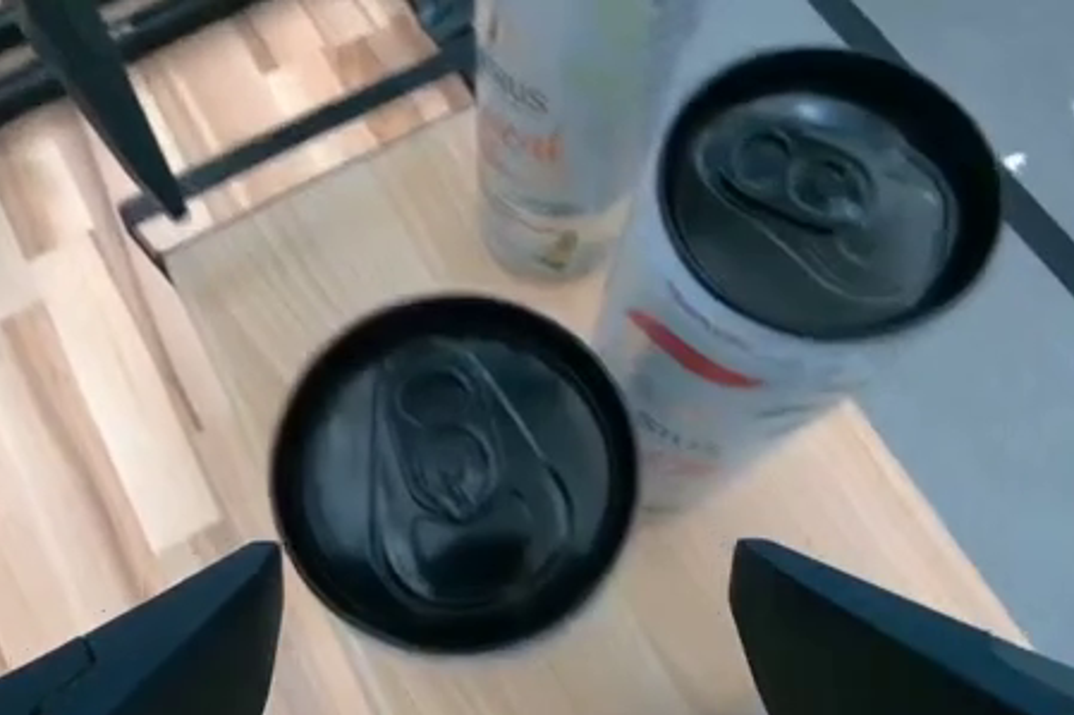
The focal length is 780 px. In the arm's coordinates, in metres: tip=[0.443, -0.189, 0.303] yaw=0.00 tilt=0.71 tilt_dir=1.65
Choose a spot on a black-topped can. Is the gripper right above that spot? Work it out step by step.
Black-topped can: at (455, 467)
Where the gripper would land: (519, 570)
Gap right in the image: about -0.009 m
Gap up in the image: about 0.015 m
Image right, in the arm's axes = (cos(yaw), sin(yaw)) = (cos(0.00), sin(0.00)) = (1.000, 0.000)
Image up, in the arm's axes = (-sin(yaw), cos(yaw)) = (0.000, 1.000)
Move = gap right * image right + gap up * image up = -0.009 * (1.000, 0.000) + 0.015 * (0.000, 1.000) = (-0.009, 0.015) m
New position = tip + move = (0.443, -0.189) + (-0.009, 0.015) = (0.434, -0.174) m
Distance to move = sqrt((-0.009)^2 + 0.015^2) = 0.017 m
Lined up (within 0.02 m)? 0.017 < 0.02, so yes
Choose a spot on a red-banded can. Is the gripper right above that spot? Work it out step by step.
Red-banded can: at (809, 216)
Where the gripper would land: (519, 570)
Gap right in the image: about 0.048 m
Gap up in the image: about 0.055 m
Image right, in the arm's axes = (cos(yaw), sin(yaw)) = (cos(0.00), sin(0.00)) = (1.000, 0.000)
Image up, in the arm's axes = (-sin(yaw), cos(yaw)) = (0.000, 1.000)
Move = gap right * image right + gap up * image up = 0.048 * (1.000, 0.000) + 0.055 * (0.000, 1.000) = (0.048, 0.055) m
New position = tip + move = (0.443, -0.189) + (0.048, 0.055) = (0.491, -0.134) m
Distance to move = sqrt(0.048^2 + 0.055^2) = 0.073 m
Lined up (within 0.02 m)? 0.073 >= 0.02, so no
